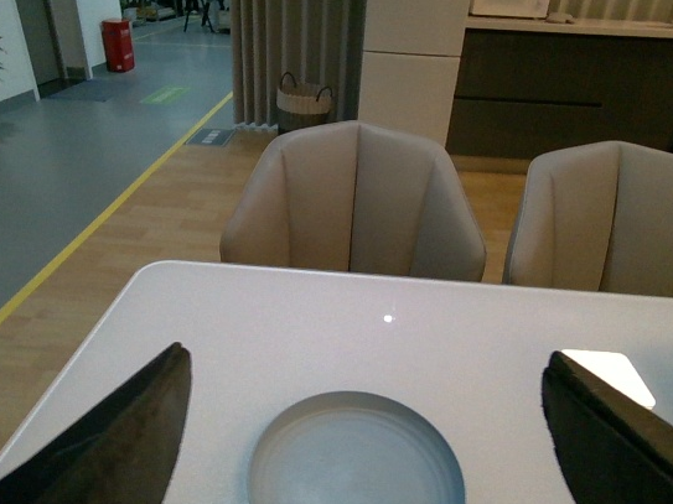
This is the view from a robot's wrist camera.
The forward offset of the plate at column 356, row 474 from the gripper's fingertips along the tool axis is 23.1 centimetres.
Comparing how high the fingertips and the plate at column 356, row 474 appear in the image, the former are higher.
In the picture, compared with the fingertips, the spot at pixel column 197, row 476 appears lower.
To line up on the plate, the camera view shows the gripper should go down.
